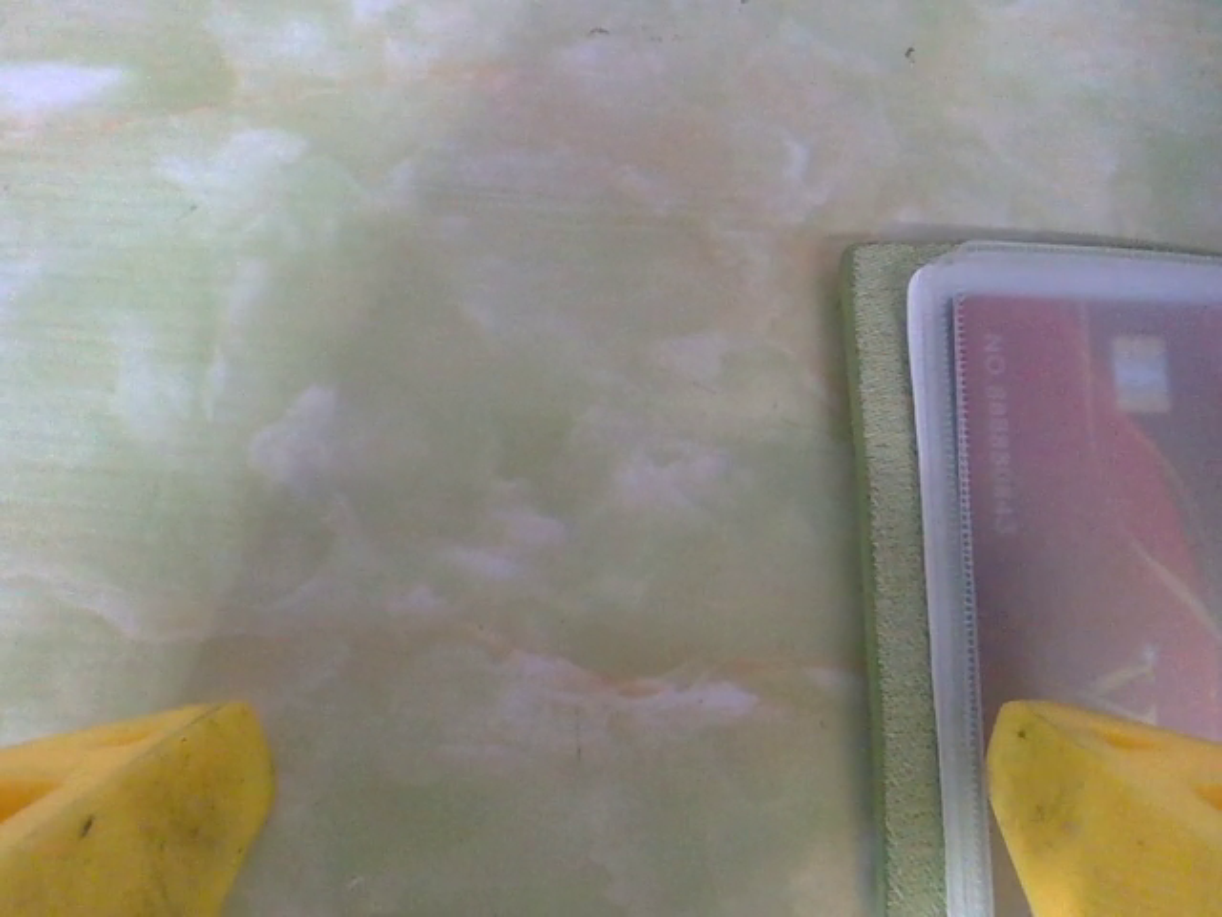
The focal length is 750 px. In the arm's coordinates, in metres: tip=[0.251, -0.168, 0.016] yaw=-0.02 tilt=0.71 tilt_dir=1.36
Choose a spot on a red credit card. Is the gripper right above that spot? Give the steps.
Red credit card: pixel (1089, 400)
Where the gripper would land: (612, 686)
Gap right in the picture ≈ 0.068 m
Gap up in the picture ≈ 0.041 m
Picture right, in the arm's axes = (cos(yaw), sin(yaw)) = (cos(-0.02), sin(-0.02)) = (1.000, -0.020)
Picture up, in the arm's axes = (-sin(yaw), cos(yaw)) = (0.020, 1.000)
Move = gap right * picture right + gap up * picture up = 0.068 * (1.000, -0.020) + 0.041 * (0.020, 1.000) = (0.069, 0.040) m
Target = tip + move = (0.251, -0.168) + (0.069, 0.040) = (0.320, -0.128) m
Length of the move = sqrt(0.069^2 + 0.040^2) = 0.080 m
Lined up (within 0.02 m)? 0.080 >= 0.02, so no
